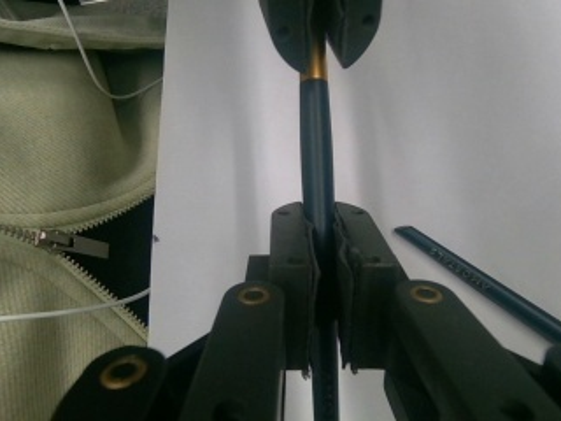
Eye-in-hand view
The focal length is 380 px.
Would the spot at column 88, row 120 be farther from the viewpoint than the spot at column 405, row 283? Answer yes or no.
Yes

Now find how far the spot at column 437, row 125 is from the spot at column 405, row 283. Use millimetres. Tell me briefly.
approx 115 millimetres

Tell me which of the spot at column 244, row 348 and the spot at column 493, row 153 is more distant from the lens. Answer in a sentence.
The spot at column 493, row 153 is further away.

